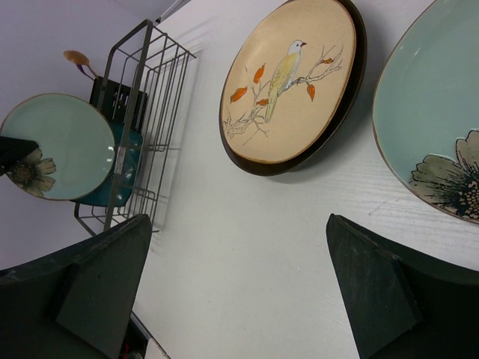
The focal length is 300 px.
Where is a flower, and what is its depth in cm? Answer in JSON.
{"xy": [27, 173], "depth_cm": 48.7}
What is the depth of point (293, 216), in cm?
33.5
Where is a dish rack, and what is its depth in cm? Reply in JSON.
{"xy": [144, 100], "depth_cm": 74.7}
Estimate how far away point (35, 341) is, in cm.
6.8
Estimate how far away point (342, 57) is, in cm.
29.0
